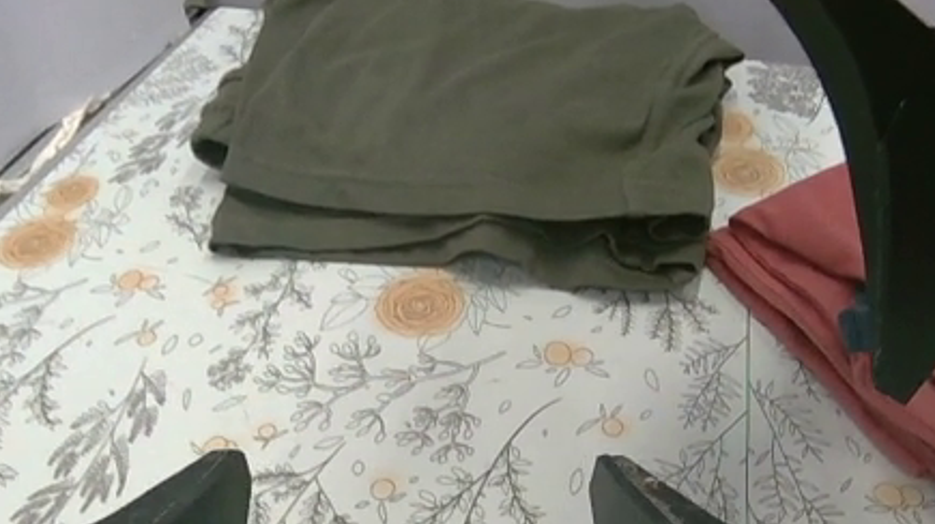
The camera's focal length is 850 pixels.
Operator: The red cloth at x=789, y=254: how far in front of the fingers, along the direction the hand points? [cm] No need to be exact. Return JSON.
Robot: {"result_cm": 18}
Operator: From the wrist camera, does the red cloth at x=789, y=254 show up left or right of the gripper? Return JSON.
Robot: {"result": "right"}
